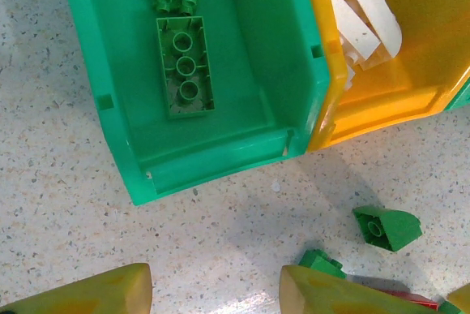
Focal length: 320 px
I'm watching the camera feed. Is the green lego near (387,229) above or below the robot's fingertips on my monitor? above
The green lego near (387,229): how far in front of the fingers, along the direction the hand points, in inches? about 4.7 inches
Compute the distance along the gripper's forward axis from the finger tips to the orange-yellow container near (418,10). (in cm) about 19.3 centimeters
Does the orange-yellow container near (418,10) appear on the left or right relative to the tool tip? right
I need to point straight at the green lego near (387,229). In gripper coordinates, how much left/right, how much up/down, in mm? right by 128 millimeters / down by 74 millimeters
